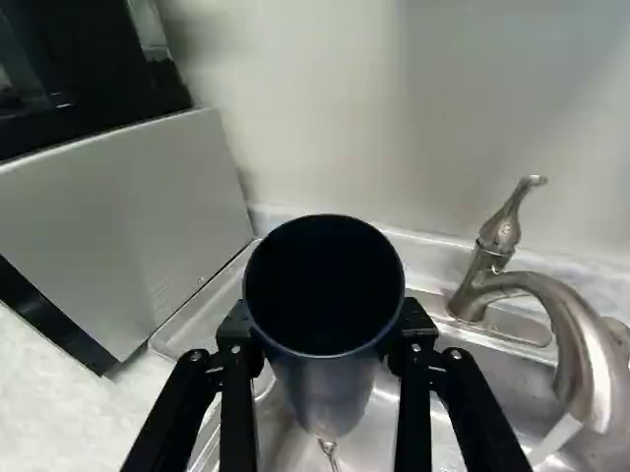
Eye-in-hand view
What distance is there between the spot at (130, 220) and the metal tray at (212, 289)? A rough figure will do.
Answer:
204 millimeters
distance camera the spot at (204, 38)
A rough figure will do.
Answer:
422 millimeters
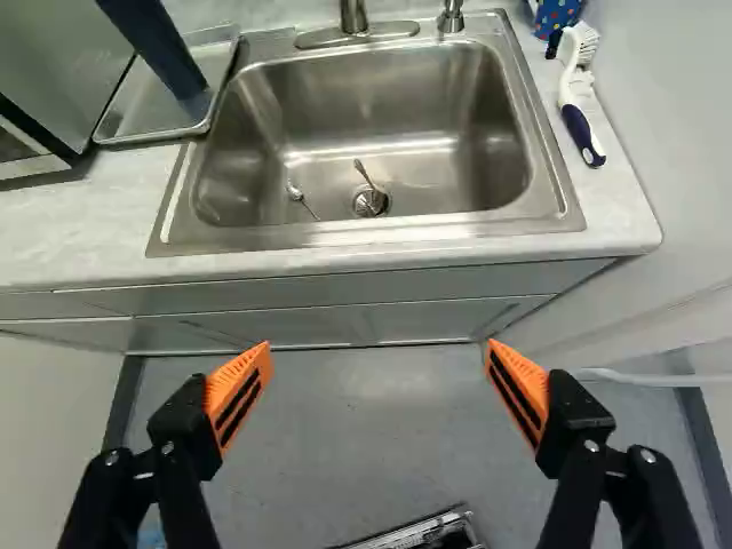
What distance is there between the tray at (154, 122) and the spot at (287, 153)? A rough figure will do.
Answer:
265 millimeters
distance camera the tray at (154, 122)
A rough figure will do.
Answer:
484 millimeters
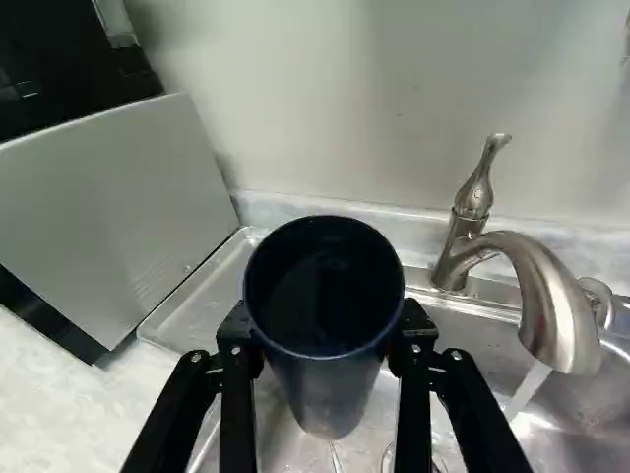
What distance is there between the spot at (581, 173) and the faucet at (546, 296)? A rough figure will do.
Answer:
320 millimeters
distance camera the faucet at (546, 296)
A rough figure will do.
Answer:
177 millimeters
